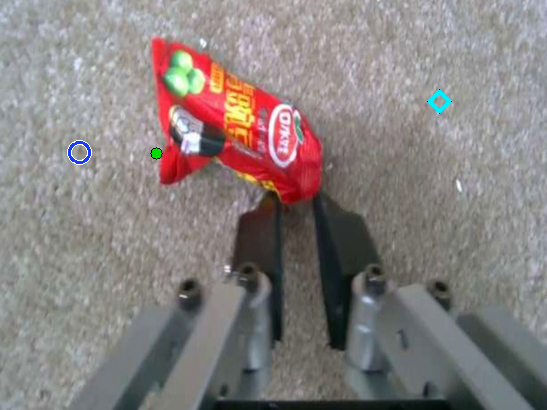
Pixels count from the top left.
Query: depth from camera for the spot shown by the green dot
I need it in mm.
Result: 120 millimetres.
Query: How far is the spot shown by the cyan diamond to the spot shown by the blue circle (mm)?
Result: 154 millimetres.
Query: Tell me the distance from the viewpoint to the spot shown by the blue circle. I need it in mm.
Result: 117 millimetres.
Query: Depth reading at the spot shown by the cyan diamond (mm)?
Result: 128 millimetres.
